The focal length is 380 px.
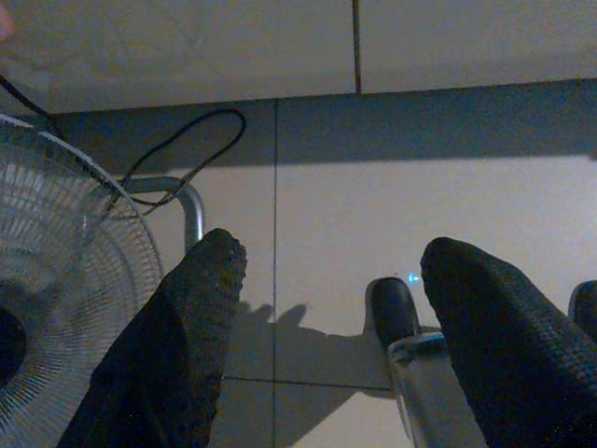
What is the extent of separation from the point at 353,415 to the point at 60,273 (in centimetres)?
50.7

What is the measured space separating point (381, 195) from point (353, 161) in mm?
76

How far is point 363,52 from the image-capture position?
47.0cm

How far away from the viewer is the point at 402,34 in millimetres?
431

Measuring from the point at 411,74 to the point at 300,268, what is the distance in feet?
1.167

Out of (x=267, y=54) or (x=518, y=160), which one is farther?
(x=518, y=160)

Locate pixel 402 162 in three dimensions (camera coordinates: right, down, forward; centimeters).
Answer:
(17.1, -10.5, 63.9)

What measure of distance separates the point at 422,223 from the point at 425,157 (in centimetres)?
11.2

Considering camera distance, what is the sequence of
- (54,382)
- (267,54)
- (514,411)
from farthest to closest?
(267,54) > (54,382) > (514,411)

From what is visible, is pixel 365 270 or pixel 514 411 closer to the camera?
pixel 514 411

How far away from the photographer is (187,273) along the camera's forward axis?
0.078 meters

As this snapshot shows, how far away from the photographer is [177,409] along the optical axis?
0.211ft

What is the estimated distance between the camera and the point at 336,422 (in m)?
0.651

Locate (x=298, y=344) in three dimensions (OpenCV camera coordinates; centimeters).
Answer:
(-0.7, 21.2, 66.6)

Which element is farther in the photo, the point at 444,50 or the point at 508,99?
the point at 508,99

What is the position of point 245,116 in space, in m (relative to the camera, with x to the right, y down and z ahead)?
(-0.101, -0.196, 0.679)

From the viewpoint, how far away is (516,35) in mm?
434

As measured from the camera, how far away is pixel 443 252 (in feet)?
0.310

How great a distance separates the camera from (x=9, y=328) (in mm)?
362

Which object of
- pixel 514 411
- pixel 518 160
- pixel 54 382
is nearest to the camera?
pixel 514 411

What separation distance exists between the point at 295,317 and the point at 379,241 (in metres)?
0.199

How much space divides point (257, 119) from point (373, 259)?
12.59 inches

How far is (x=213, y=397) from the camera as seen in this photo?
0.077 metres
